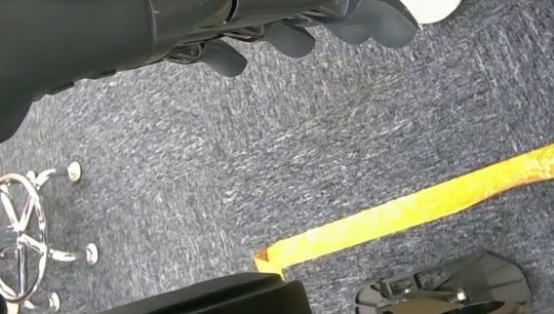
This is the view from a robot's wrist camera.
In this picture, how far from the camera is the spot at pixel 425,199?
A. 0.367 metres
B. 0.243 metres
C. 0.161 metres
D. 0.554 metres
=> D.
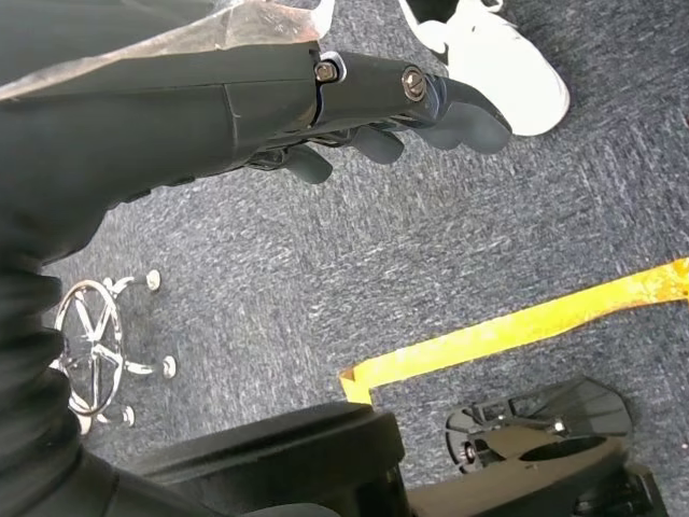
In this picture, how far from the camera is the spot at pixel 343,248?
A. 0.696 metres
B. 1.456 metres
C. 3.044 metres
=> A.
